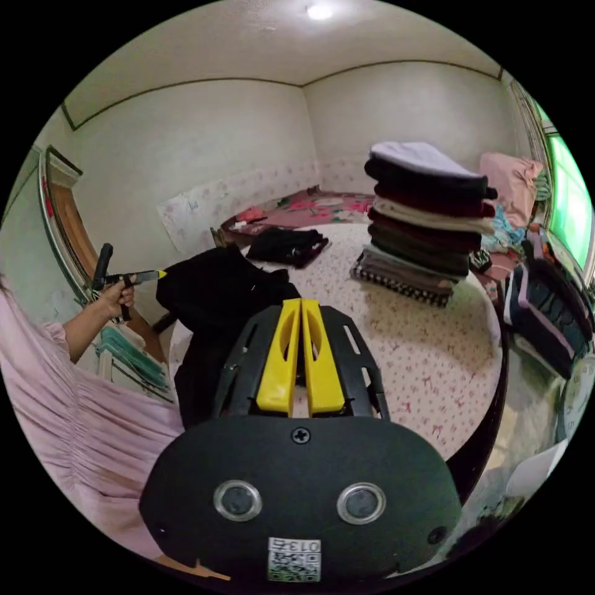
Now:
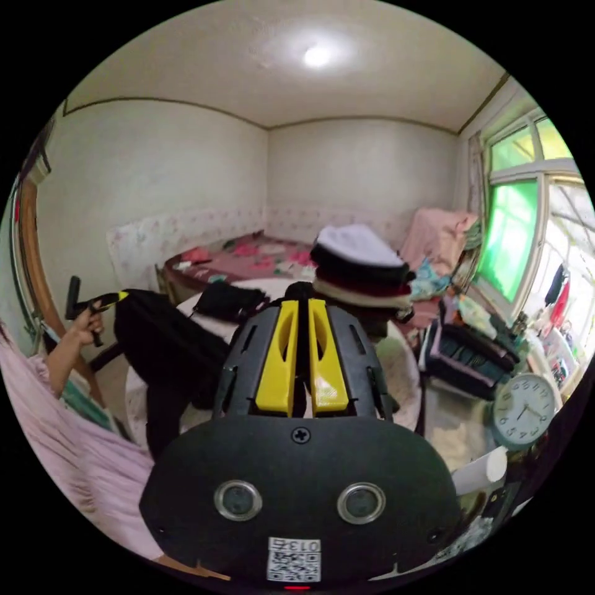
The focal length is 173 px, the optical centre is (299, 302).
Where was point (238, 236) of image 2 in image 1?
[293, 193]
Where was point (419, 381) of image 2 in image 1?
[501, 339]
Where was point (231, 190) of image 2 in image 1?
[277, 149]
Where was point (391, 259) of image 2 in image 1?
[465, 172]
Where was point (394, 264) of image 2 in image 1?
[470, 176]
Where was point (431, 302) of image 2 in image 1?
[507, 255]
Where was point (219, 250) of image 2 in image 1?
[273, 208]
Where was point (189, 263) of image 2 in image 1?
[244, 223]
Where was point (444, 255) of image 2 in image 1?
[517, 204]
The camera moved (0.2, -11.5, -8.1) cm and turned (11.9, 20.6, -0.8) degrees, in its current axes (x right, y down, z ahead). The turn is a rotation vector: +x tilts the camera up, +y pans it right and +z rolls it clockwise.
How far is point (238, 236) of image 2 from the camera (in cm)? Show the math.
Match in image 1: (293, 193)
Lens distortion: too large to triangulate
Depth ≈ 261.3 cm
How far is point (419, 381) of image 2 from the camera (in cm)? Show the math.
Match in image 1: (501, 339)
Lens distortion: too large to triangulate
Depth ≈ 57.5 cm
